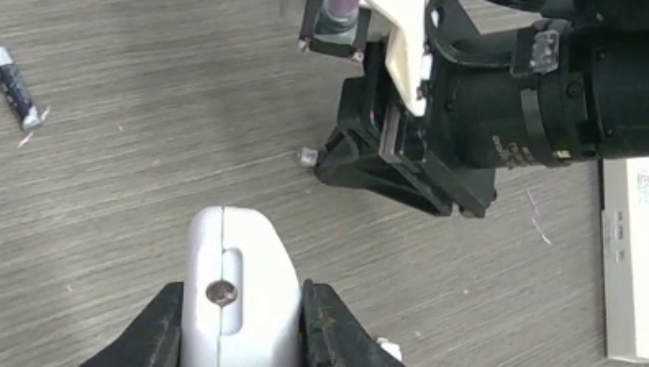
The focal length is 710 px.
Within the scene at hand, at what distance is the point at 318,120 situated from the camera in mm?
413

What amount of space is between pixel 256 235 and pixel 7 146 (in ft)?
0.799

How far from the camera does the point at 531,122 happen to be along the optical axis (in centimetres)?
28.1

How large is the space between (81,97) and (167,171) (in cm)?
5.7

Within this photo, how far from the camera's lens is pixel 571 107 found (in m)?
0.271

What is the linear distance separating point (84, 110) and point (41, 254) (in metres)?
0.076

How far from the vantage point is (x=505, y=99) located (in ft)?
0.932

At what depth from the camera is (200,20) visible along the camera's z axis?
0.393 m

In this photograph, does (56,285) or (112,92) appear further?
(112,92)

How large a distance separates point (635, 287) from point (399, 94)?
26.8 cm

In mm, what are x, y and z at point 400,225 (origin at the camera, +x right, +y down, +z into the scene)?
(43, 25, 422)

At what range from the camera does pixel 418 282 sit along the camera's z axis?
0.417 meters

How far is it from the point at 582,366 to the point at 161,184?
291 mm

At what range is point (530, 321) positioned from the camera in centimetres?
45.0

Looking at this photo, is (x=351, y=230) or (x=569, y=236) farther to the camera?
(x=569, y=236)

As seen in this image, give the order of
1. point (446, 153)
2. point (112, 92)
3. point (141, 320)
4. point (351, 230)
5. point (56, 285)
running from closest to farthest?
point (141, 320)
point (446, 153)
point (56, 285)
point (112, 92)
point (351, 230)

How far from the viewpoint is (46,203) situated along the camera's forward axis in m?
0.325

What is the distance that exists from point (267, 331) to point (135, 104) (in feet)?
0.889

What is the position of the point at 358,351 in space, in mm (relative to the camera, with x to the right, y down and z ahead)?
(5, 25, 104)

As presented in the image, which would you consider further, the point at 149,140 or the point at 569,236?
the point at 569,236

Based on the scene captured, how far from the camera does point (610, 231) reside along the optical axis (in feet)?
1.623

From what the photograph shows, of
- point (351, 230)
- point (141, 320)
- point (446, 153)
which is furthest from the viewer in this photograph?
point (351, 230)

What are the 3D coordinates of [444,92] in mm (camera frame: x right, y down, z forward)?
(48, -37, 296)
